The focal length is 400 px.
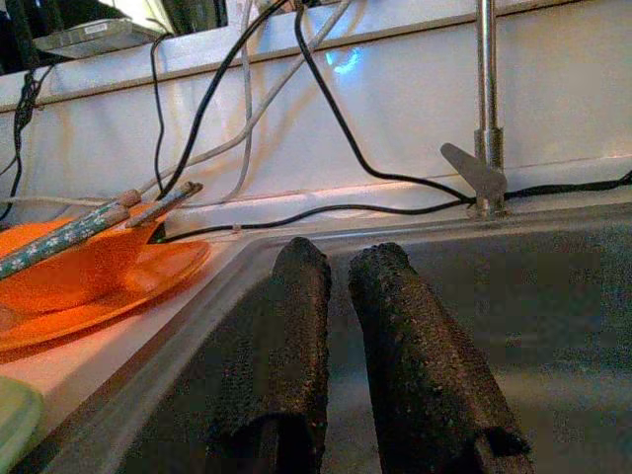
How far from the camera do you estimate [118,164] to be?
1.683 ft

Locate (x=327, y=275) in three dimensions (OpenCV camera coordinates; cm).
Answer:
(0.3, 1.1, 9.6)

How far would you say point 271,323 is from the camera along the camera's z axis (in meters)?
0.068

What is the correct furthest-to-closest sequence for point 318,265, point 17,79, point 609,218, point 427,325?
1. point 17,79
2. point 609,218
3. point 318,265
4. point 427,325

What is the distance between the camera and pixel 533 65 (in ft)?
1.353

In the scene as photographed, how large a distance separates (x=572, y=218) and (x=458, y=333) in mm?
371

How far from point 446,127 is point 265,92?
209mm

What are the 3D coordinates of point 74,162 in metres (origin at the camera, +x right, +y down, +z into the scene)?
(-0.319, -0.090, 0.526)

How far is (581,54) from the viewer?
1.319 ft

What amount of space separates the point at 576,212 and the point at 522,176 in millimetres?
80

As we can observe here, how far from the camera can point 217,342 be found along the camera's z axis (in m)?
0.280

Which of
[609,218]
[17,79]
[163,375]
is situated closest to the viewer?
[163,375]

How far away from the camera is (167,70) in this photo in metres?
0.458

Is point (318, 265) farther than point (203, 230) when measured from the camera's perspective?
No

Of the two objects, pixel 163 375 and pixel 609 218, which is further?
pixel 609 218

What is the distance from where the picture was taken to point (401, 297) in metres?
0.074

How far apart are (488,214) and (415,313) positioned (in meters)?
0.369

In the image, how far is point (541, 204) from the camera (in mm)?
409

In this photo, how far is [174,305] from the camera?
12.16 inches

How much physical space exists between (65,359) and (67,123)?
0.386 metres

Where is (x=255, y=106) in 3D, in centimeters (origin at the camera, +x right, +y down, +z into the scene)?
(-6.8, -14.3, 45.7)

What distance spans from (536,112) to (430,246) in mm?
196

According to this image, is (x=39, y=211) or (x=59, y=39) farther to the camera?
(x=39, y=211)
